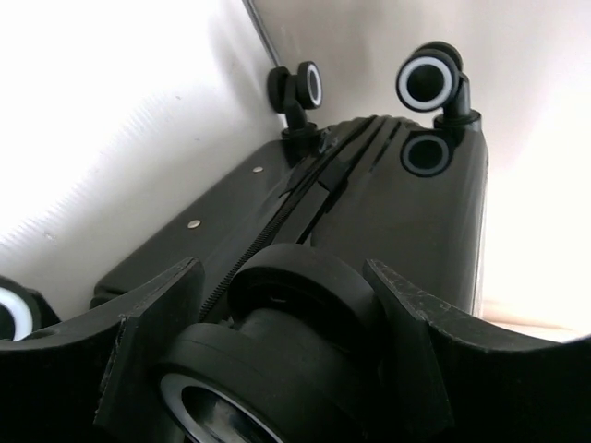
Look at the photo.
[request] The black caster wheel near [286, 341] — depth, in centimetres? Digits only.
[reply] 9.2
[request] how far away is pixel [367, 279] from the camera in this shot
Report lengths in centimetres. Digits only.
[reply] 14.8
[request] Checking: how far is pixel [130, 129] from the black caster wheel near [286, 341], in centimetres? Digits only.
[reply] 23.4
[request] From the camera, how far is pixel [42, 108], in centimetres? Digits only.
[reply] 21.3
